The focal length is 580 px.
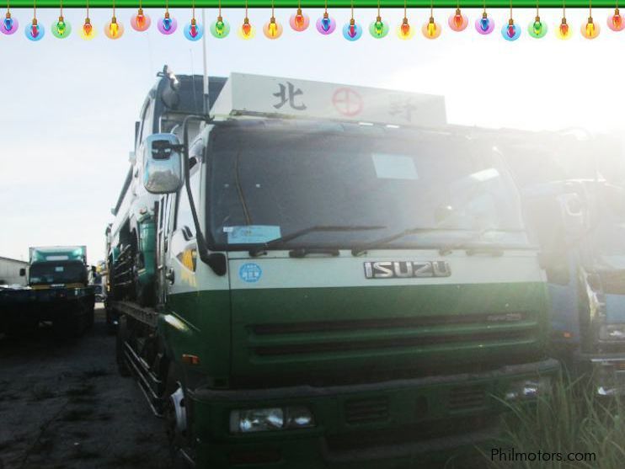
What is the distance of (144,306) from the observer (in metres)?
5.43

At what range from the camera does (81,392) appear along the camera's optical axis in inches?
272

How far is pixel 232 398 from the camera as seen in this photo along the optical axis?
2857 mm

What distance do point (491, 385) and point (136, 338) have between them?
4.15 metres

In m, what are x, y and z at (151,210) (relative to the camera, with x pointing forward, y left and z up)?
(5.28, 1.46, 0.21)

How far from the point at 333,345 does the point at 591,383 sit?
2488mm

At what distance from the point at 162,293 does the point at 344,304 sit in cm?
181

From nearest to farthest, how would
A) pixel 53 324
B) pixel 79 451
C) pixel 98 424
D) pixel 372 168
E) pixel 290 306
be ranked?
pixel 290 306 → pixel 372 168 → pixel 79 451 → pixel 98 424 → pixel 53 324

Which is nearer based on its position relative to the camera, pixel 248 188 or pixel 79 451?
pixel 248 188

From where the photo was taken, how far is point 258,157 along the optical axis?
340 centimetres

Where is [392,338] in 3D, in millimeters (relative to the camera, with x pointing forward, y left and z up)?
(3178, -433, -564)

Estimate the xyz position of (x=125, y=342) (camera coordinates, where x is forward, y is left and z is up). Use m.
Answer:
(7.48, 2.39, -1.38)

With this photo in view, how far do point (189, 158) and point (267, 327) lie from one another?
4.28 feet

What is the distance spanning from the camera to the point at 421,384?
3.12 meters

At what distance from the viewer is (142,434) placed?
5.02 m

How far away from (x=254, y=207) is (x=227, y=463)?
4.35 feet

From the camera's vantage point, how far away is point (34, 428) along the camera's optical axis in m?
5.23

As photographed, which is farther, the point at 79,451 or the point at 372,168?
the point at 79,451

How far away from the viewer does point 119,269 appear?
8945 millimetres

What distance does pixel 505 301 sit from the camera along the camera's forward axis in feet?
11.4

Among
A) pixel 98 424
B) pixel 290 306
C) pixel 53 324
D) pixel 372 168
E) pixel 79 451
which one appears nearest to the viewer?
pixel 290 306

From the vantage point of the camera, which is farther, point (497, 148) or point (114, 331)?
point (114, 331)

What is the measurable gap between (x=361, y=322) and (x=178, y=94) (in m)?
3.08
